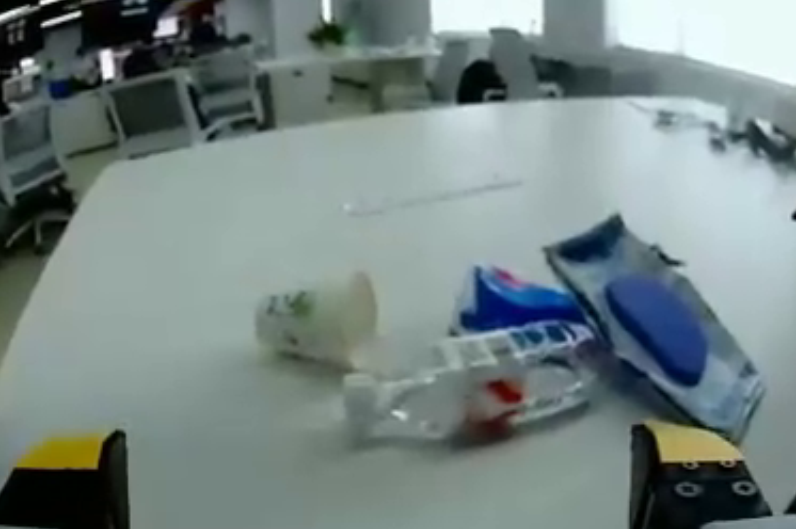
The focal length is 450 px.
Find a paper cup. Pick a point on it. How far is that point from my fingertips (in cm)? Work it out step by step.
Where the fingertips would meet: at (359, 417), depth ≈ 12.4 cm
Paper cup: at (316, 323), depth ≈ 32.5 cm
Ahead = object depth - fingertip depth = 32.5 - 12.4 = 20.1 cm
Right of the fingertips ≈ -3.5 cm
Down from the fingertips ≈ 0.8 cm
Total distance = √(ahead² + right² + down²) = √(20.1² + (-3.5)² + 0.8²) = 20.4 cm
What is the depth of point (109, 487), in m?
0.074
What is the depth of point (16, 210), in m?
2.186
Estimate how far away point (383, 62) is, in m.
3.540
